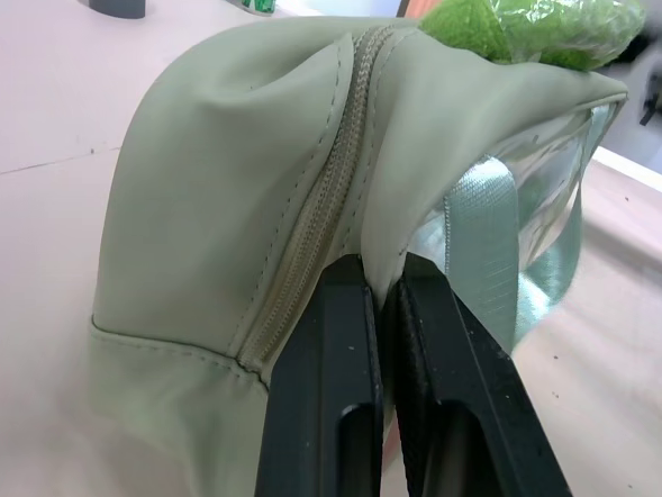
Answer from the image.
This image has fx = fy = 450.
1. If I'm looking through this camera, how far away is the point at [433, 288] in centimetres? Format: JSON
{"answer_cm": 7.3}
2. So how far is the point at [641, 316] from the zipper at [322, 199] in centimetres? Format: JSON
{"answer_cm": 34.7}
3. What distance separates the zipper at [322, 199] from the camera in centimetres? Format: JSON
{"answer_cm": 10.1}
